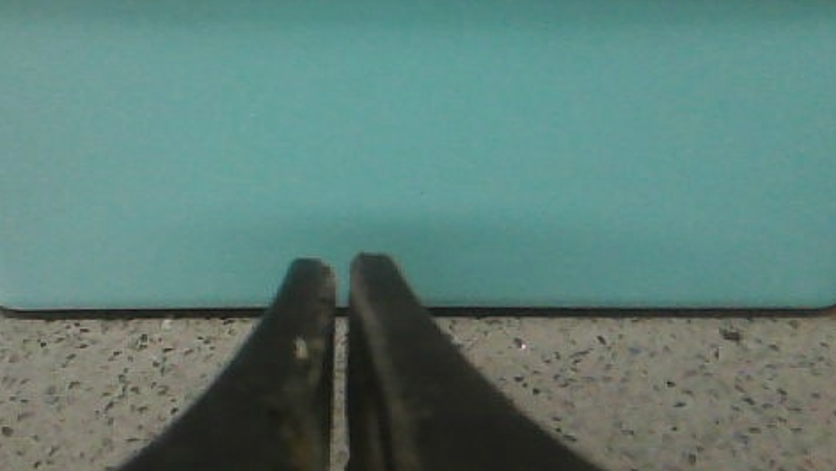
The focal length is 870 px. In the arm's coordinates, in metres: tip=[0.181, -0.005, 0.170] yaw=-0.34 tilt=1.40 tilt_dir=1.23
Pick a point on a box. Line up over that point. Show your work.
Box: at (538, 25)
Spot straight below the gripper: below the image
Offset right in the image ≈ 0.041 m
Offset up in the image ≈ 0.078 m
Image right, in the arm's axes = (cos(yaw), sin(yaw)) = (cos(-0.34), sin(-0.34)) = (0.943, -0.333)
Image up, in the arm's axes = (-sin(yaw), cos(yaw)) = (0.333, 0.943)
Move = offset right * image right + offset up * image up = 0.041 * (0.943, -0.333) + 0.078 * (0.333, 0.943) = (0.065, 0.060) m
New position = tip + move = (0.181, -0.005) + (0.065, 0.060) = (0.246, 0.055) m
Distance to move = sqrt(0.065^2 + 0.060^2) = 0.088 m
Lined up before the move (within 0.02 m)? 0.088 >= 0.02, so no
